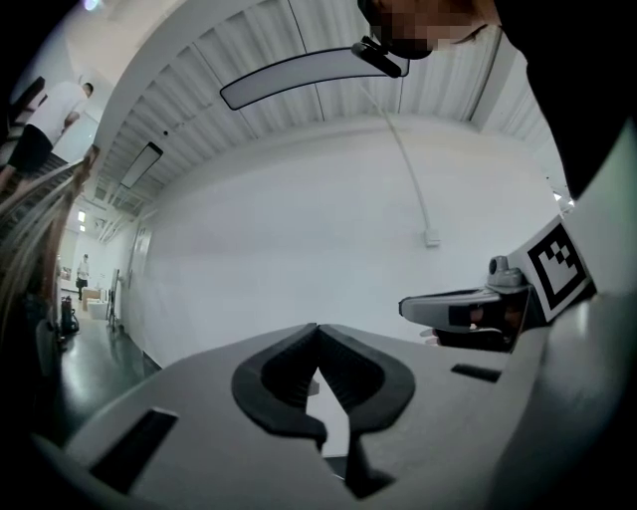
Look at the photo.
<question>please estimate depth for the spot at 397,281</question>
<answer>Roughly 72.2 cm.</answer>
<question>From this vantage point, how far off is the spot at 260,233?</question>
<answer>Roughly 105.0 cm.</answer>
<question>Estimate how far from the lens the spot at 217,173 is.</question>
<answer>Roughly 151.9 cm.</answer>
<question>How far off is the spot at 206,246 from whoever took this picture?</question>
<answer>Roughly 119.1 cm.</answer>
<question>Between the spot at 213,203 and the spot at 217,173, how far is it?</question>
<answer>Roughly 51.0 cm.</answer>
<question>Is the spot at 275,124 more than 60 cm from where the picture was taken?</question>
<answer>Yep.</answer>
